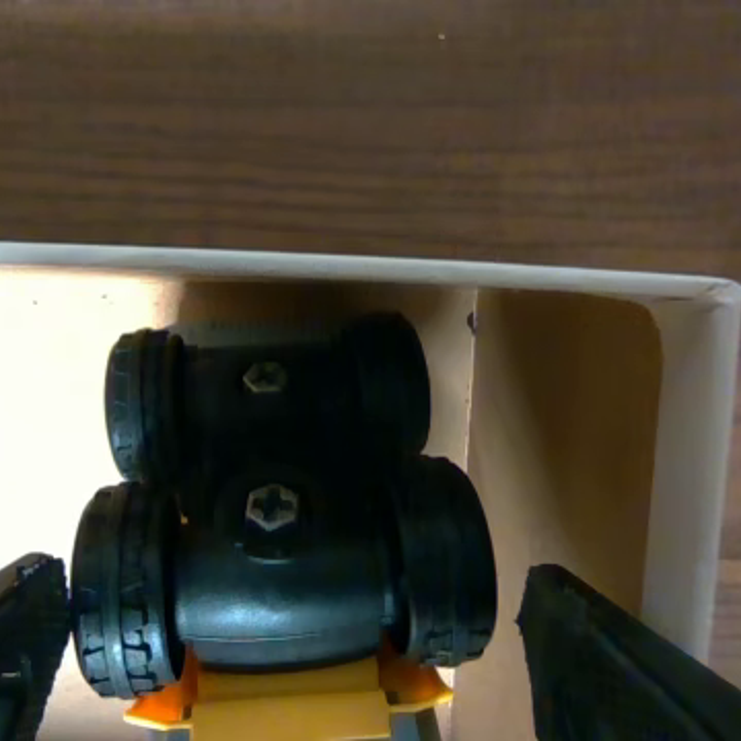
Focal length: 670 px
Compute the displacement from the fingertips to the wheeled toy at pixel (264,505) in the end-effector frame. Use metres. Use a full sentence.
Answer: Using the gripper's own axes, the move from the fingertips to the wheeled toy at pixel (264,505) is 0.004 metres left, 0.012 metres up and 0.009 metres forward.
